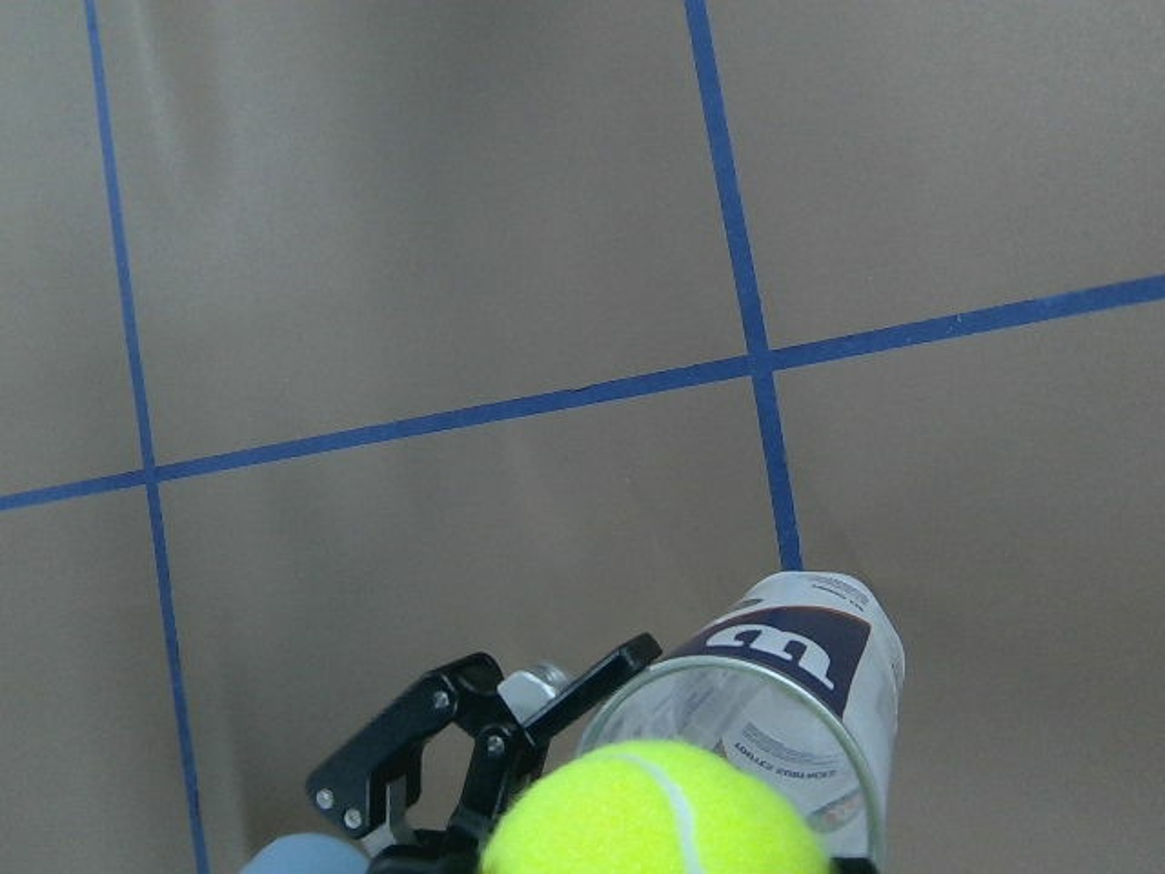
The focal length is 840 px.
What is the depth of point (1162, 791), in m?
0.346
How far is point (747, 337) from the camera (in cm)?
40.6
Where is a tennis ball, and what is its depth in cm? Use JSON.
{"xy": [638, 805], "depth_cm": 15.1}
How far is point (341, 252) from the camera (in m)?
0.491
